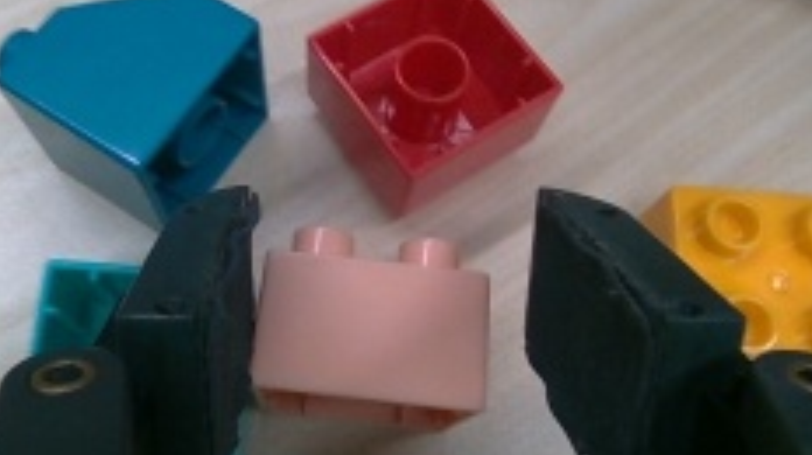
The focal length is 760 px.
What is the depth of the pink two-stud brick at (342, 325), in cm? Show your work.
Real size ≈ 2.7 cm
Edge pixels: (256, 317), (489, 340)
Size in pixels = sqrt((489 - 256)^2 + (340 - 317)^2) = 234 px
Depth = focal length * real size / size in pixels = 760 * 2.7 / 234 = 8.8 cm
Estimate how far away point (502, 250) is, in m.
0.14
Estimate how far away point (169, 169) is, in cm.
13.2
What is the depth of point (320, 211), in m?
0.14
